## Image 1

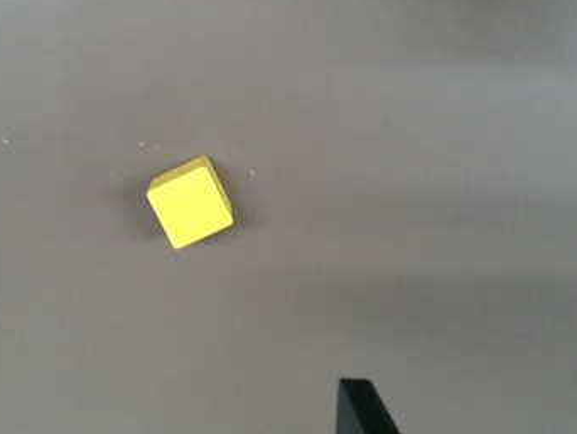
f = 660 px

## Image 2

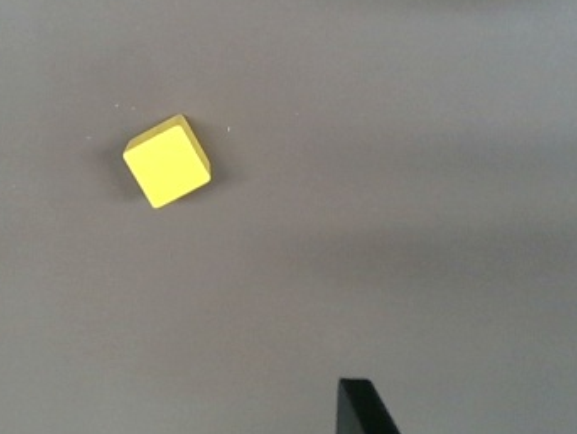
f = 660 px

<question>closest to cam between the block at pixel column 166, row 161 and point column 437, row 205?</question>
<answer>The nearer one is the block at pixel column 166, row 161.</answer>
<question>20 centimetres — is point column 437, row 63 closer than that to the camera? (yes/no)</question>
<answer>No.</answer>
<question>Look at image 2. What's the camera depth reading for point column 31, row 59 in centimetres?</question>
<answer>I'd say 48.1 centimetres.</answer>
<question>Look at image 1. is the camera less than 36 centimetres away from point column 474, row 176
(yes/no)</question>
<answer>No.</answer>
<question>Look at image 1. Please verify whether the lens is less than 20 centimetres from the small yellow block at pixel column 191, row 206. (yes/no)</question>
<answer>No.</answer>
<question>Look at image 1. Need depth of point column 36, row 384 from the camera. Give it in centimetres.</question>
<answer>It's roughly 55.5 centimetres from the lens.</answer>
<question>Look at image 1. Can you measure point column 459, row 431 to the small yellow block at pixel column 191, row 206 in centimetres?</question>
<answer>They're about 31.5 centimetres apart.</answer>
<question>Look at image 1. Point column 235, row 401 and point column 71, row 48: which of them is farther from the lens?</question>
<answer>Point column 235, row 401 is further.</answer>
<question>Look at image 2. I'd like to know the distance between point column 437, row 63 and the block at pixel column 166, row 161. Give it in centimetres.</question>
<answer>I'd say 22.7 centimetres.</answer>
